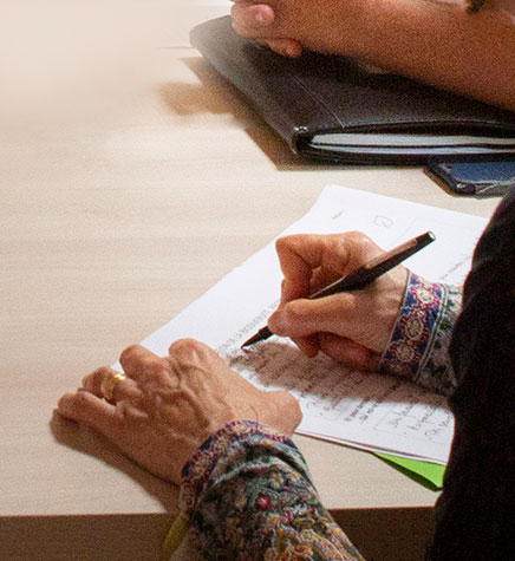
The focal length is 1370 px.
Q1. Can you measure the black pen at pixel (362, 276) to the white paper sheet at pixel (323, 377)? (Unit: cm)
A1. That's roughly 6.7 cm.

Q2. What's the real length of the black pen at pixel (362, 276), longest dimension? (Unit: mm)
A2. Estimated 136 mm.

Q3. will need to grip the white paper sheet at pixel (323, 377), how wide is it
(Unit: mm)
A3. 200 mm or so.

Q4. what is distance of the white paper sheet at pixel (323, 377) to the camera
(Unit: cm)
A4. Close to 83.3 cm.

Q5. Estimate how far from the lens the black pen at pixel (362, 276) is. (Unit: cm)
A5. 84.5 cm or so.

